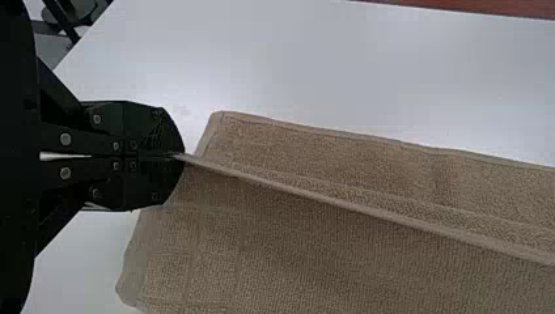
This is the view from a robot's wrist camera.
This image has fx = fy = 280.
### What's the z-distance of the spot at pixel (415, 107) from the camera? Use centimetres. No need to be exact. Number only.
29

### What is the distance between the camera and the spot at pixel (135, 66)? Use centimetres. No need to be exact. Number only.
33

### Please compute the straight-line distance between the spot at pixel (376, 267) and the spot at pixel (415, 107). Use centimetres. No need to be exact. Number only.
18

